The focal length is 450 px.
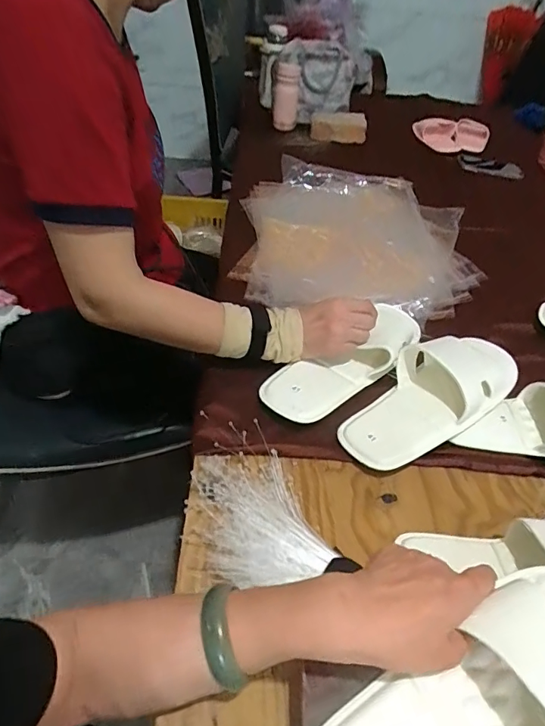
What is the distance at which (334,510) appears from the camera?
475 mm

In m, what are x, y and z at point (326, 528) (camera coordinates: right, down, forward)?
(0.055, 0.167, 0.458)

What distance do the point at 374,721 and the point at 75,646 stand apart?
7.90 inches

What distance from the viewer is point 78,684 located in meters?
0.291

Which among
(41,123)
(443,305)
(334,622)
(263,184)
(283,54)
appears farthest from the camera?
(283,54)

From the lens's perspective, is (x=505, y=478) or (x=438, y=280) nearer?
(x=505, y=478)

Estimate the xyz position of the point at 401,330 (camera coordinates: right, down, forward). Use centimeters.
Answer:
(18.0, -4.5, 63.3)

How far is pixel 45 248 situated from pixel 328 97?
1.171 metres

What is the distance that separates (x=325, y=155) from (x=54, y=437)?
109.1 cm

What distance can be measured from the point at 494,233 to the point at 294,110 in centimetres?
78.9

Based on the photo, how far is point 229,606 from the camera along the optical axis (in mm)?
314

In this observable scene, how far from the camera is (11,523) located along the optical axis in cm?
107.7

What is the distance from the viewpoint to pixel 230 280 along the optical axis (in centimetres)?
74.5

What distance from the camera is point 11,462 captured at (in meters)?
0.693

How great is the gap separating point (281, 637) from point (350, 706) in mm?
71

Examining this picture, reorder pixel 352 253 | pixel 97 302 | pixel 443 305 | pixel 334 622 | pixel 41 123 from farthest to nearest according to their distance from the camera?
pixel 352 253 > pixel 443 305 > pixel 41 123 > pixel 97 302 > pixel 334 622

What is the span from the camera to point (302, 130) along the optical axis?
1.368 metres

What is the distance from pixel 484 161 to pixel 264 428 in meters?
1.229

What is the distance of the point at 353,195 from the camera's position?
37.79 inches

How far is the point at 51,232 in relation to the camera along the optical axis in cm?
49.6

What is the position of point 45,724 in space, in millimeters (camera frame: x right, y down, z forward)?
(-143, 228, 286)

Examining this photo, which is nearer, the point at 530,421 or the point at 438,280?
the point at 530,421

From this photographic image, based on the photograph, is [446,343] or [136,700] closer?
[136,700]
